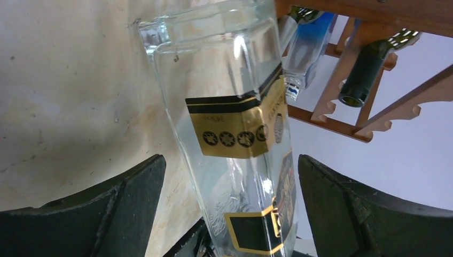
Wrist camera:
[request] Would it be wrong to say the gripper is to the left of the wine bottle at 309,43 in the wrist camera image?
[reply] No.
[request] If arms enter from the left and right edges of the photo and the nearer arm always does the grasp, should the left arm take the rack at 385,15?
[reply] No.
